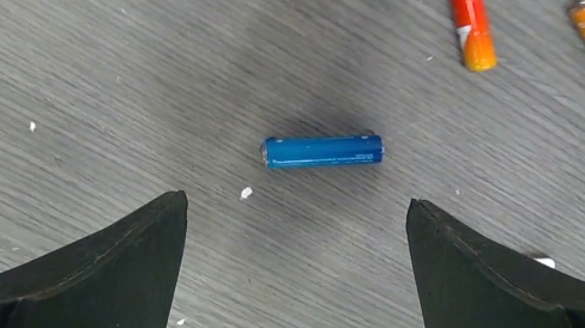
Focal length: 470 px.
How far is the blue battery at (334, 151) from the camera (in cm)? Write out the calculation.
True size ≈ 4.3 cm
Edges: (261, 153), (382, 150)
Apparent size = √((382 − 261)² + (153 − 150)²) = 121 px
Depth = focal length × true size ÷ apparent size = 470 × 4.3 ÷ 121 = 16.7 cm
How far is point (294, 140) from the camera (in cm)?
16.7
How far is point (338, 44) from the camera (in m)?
0.166
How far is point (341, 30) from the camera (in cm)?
16.5
